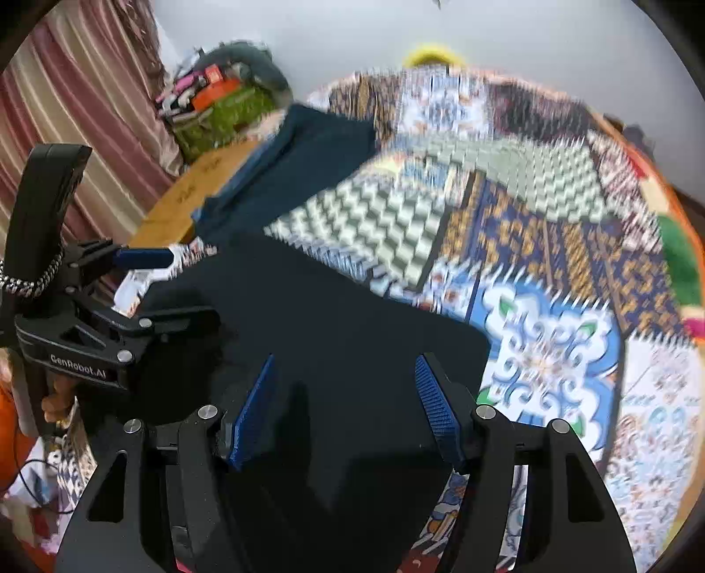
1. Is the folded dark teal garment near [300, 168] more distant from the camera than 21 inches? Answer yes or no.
no
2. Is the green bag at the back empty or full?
It is full, with items piled up over its top.
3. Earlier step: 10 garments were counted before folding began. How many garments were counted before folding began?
10 garments
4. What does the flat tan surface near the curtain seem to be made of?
It seems to be made of wood.
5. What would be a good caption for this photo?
Robotic grippers reach over dark clothing on a colourful patchwork bedspread.
